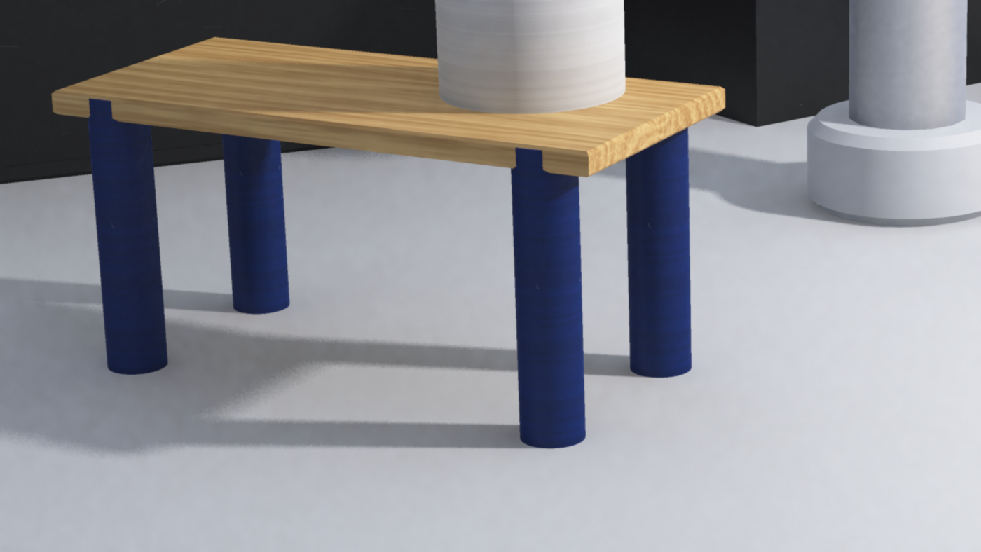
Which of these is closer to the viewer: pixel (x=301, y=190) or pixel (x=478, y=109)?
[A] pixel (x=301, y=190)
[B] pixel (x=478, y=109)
[B]
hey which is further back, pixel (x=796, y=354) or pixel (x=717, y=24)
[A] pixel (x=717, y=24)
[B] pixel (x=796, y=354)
[A]
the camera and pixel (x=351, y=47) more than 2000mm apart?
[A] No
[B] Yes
[A]
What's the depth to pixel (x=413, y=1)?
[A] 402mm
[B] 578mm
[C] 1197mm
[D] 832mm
[C]
